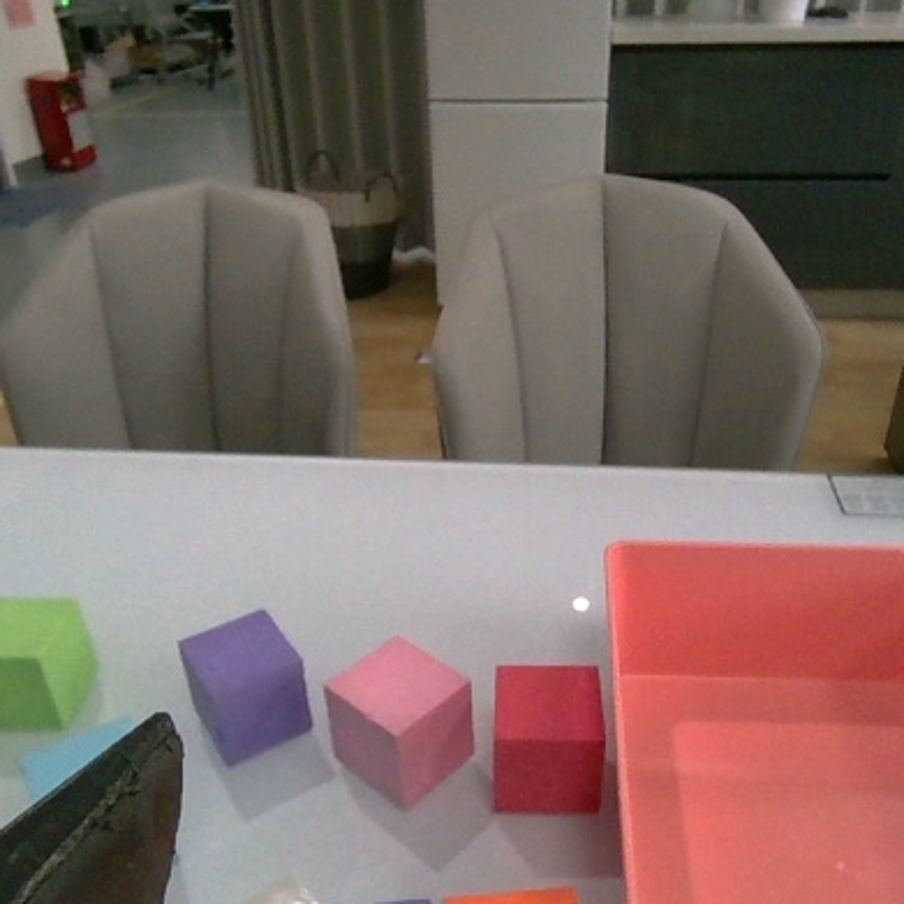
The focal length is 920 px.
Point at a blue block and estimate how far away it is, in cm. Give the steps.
Position in the image: (246, 676)
Edge pixels: (225, 625), (273, 745)
Size in pixels = √((273 − 225)² + (745 − 625)²) = 129 px
Physical size ≈ 8.1 cm
Distance = focal length × physical size ÷ size in pixels = 920 × 8.1 ÷ 129 = 57.8 cm
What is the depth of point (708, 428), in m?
1.069
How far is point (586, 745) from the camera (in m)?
0.502
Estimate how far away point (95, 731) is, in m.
0.503
